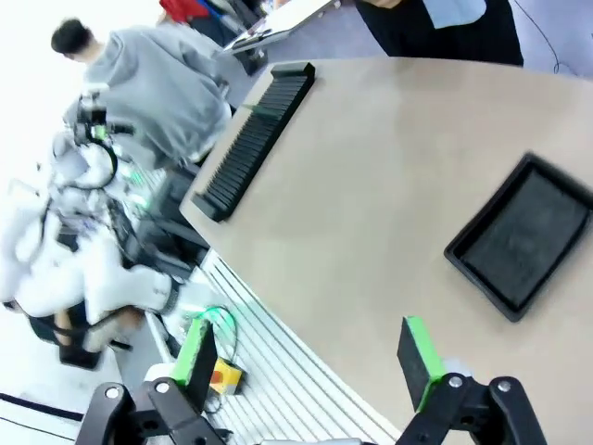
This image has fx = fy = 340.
Measured from the camera, the tray at pixel (523, 233) is 350 mm away.
The rack at pixel (255, 139) appears at a camera distance of 878 mm.
Checking the point at (526, 19) against the point at (188, 367), the farther from the camera turns out to be the point at (526, 19).
The difference in camera distance, the point at (547, 29) minus the point at (254, 133), is 314 mm.
Straight-line distance, the point at (556, 306) to the tray at pixel (523, 233): 101 mm.
Looking at the point at (566, 233) and the point at (138, 57), the one further back is the point at (138, 57).
The vector from the point at (188, 367) to the rack at pixel (255, 139) has a length of 828 mm.
The point at (556, 306) lies at roughly 298 mm from the camera.
